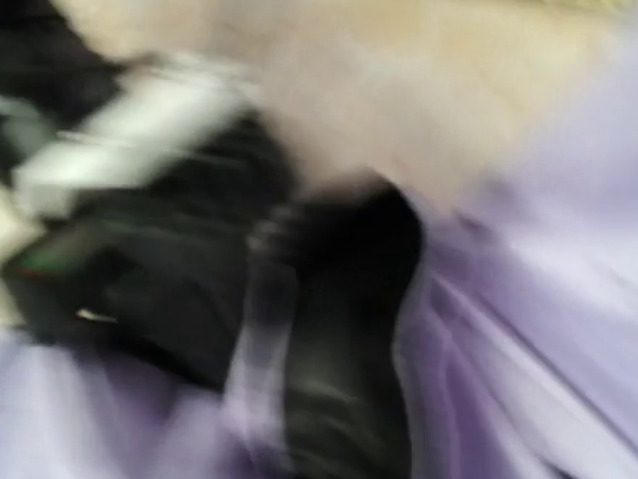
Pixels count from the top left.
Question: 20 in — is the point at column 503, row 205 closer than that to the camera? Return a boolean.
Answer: True

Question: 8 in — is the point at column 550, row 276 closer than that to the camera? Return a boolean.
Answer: False

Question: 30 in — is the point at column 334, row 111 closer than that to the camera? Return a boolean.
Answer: True

